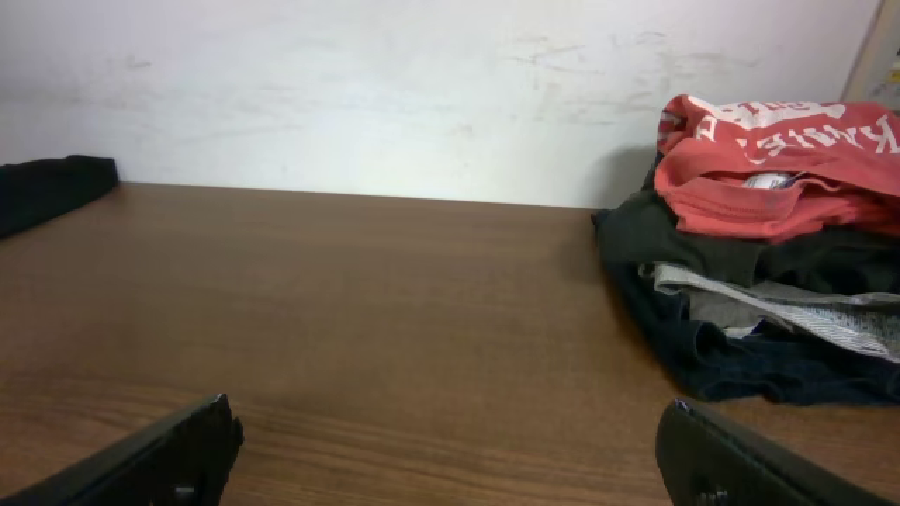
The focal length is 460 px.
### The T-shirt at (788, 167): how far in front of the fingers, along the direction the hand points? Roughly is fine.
roughly 26 centimetres

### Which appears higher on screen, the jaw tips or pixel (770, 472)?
the jaw tips

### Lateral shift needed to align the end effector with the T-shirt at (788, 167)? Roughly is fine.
25 centimetres right

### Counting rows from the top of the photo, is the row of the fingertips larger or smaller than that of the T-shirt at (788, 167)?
larger

